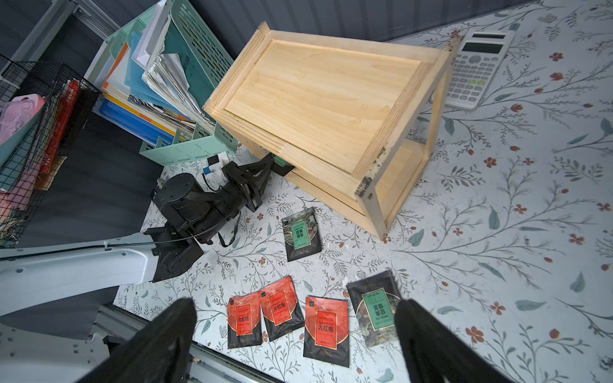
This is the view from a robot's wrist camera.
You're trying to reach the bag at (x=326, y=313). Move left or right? right
